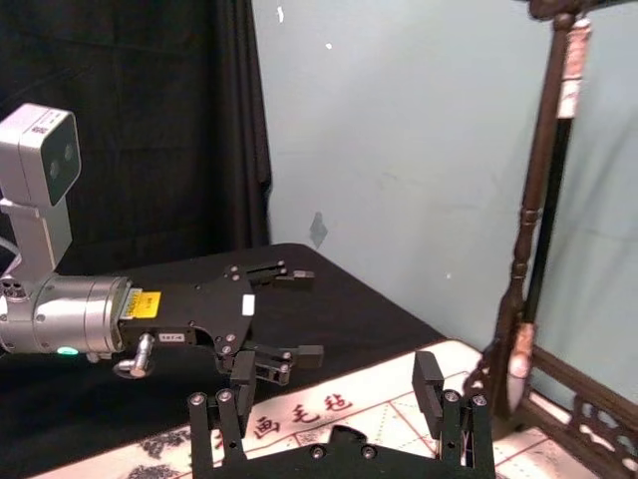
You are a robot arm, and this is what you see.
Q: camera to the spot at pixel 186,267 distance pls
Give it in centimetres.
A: Roughly 63.5 cm.
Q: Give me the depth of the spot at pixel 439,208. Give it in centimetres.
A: 48.9 cm or so.
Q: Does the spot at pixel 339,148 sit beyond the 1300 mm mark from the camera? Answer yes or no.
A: no
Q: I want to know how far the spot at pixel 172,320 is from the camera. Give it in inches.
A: Its depth is about 11.0 in.
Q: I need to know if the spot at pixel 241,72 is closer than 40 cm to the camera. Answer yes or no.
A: no
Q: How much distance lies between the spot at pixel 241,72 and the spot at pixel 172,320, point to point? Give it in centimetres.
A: It comes to 65.0 cm.
